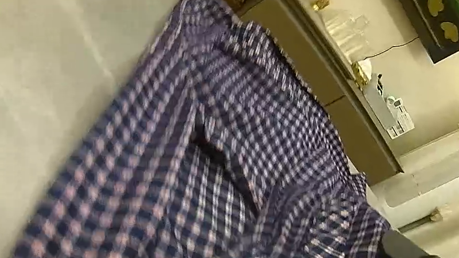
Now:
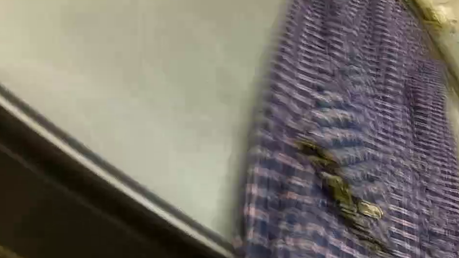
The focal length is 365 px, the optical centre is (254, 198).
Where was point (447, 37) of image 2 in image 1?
[371, 94]
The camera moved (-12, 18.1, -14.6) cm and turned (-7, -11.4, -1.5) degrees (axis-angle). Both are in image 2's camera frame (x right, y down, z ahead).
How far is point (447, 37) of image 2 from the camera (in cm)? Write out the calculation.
Same point in image 1: (371, 94)
Lens distortion: too large to triangulate
Estimated depth ≈ 175.7 cm
